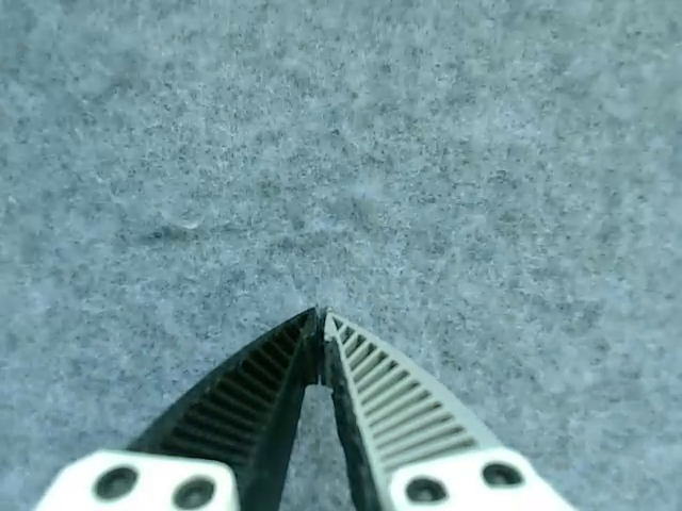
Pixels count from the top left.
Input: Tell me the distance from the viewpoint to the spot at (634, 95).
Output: The scene depth at the spot at (634, 95) is 13.5 centimetres.
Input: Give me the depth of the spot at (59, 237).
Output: The distance between the lens and the spot at (59, 237) is 13.6 centimetres.
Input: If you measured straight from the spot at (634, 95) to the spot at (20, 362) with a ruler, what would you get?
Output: The distance separating the spot at (634, 95) and the spot at (20, 362) is roughly 18.7 centimetres.
